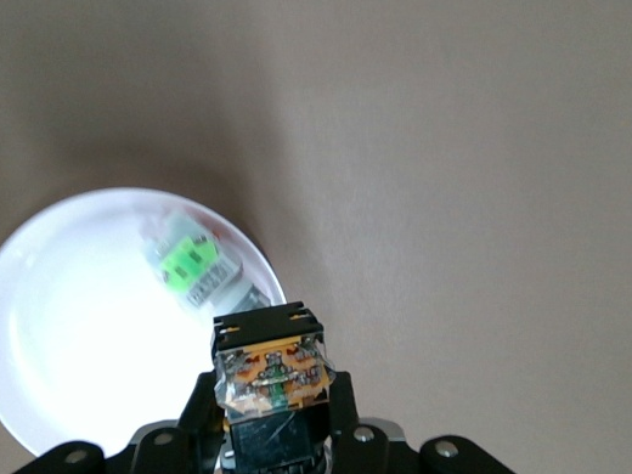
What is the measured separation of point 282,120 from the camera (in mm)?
280

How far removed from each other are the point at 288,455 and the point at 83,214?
195 mm

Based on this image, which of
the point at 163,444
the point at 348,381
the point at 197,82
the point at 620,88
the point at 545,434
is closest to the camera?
the point at 163,444

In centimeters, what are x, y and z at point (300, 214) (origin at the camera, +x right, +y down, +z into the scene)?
(-0.9, -1.4, 29.0)

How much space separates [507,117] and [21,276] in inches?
12.18

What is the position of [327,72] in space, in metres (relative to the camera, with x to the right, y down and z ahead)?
(0.007, -0.098, 0.278)

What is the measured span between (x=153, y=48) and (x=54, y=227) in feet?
0.390

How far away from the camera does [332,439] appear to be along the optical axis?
0.124m

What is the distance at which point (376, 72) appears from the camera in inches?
11.03

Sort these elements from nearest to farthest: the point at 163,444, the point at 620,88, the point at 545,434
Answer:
the point at 163,444, the point at 620,88, the point at 545,434

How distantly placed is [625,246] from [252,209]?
24.6 centimetres

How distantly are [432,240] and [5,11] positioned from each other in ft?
0.931

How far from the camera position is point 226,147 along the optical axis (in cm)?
27.9

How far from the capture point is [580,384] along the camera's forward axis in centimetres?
32.7

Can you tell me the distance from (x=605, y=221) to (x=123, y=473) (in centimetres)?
31.5

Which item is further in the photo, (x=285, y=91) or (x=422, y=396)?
(x=422, y=396)

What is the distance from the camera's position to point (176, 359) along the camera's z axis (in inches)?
11.56

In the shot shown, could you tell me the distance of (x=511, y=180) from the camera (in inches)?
11.76

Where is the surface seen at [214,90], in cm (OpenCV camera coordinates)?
(-6.0, -8.6, 27.3)

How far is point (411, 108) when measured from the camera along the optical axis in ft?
0.937

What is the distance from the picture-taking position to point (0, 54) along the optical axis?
0.259 metres

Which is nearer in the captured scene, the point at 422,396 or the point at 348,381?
the point at 348,381

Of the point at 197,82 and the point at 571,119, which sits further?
the point at 571,119
